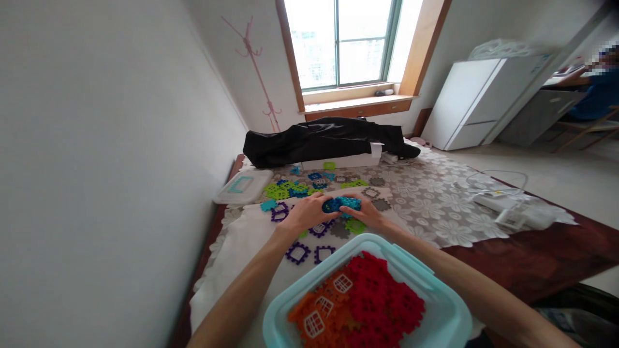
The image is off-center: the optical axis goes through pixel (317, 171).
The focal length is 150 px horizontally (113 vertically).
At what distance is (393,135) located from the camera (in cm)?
63.5

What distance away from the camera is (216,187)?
0.652 m

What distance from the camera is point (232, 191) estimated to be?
627 millimetres

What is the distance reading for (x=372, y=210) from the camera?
0.401 meters

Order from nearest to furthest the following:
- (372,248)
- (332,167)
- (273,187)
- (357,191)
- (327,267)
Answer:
(327,267), (372,248), (357,191), (273,187), (332,167)

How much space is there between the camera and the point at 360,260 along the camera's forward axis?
334 millimetres

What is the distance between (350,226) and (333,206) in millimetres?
95

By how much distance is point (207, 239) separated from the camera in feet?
1.522

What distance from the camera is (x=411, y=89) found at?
2.018 m

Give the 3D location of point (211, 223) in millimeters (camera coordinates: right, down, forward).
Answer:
(-351, 231, 509)

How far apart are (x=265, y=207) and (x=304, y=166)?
0.997 feet

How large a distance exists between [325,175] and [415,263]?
46.7cm

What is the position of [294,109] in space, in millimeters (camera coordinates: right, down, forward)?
(-248, -905, 1686)

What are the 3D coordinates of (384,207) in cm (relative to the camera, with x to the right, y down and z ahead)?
(21.4, 15.5, 48.8)

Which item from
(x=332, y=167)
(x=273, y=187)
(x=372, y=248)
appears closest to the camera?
(x=372, y=248)

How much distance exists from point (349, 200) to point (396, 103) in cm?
223.9

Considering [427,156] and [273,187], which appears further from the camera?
[427,156]

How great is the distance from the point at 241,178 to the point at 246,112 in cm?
115.2

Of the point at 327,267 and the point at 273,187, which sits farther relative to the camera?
the point at 273,187

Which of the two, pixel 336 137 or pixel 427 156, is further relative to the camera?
pixel 427 156

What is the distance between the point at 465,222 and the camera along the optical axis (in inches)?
16.91

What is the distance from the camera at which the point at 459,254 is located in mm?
362

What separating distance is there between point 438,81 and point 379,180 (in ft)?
7.749
